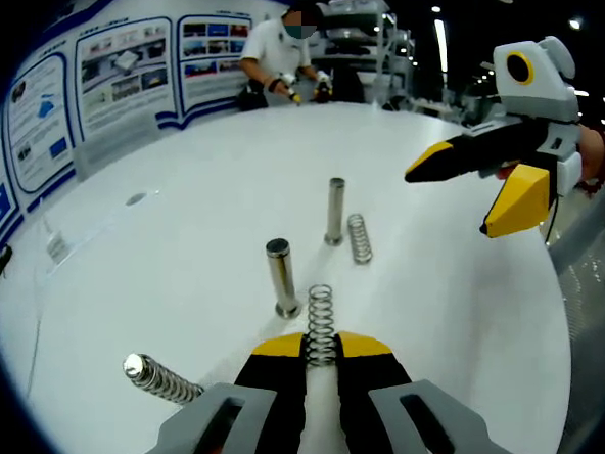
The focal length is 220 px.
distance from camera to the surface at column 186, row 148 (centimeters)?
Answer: 50.8 cm
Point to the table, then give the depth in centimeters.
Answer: column 189, row 246, 19.0 cm
